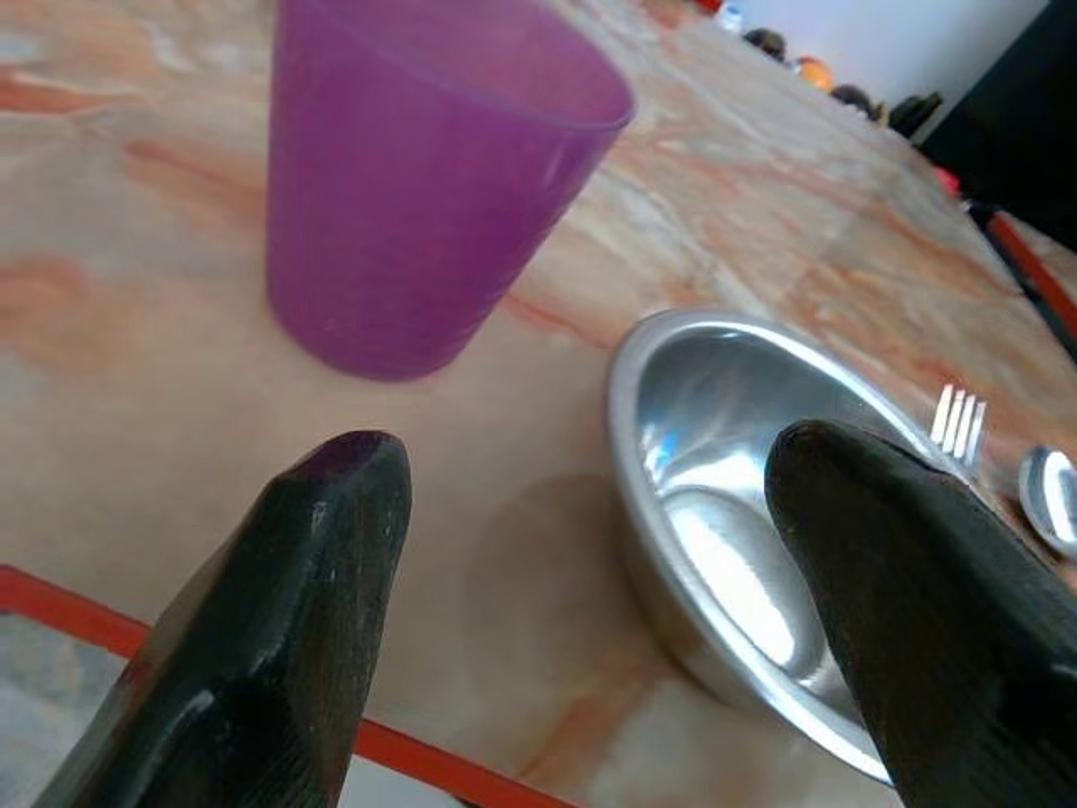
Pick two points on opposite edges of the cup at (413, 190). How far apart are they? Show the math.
Real size ≈ 6.3 cm
Endpoints: (268, 190), (581, 190)
Size in the image = 581 − 268 = 313 px
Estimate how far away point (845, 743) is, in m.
0.11
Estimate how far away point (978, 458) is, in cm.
29.7
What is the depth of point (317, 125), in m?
0.12
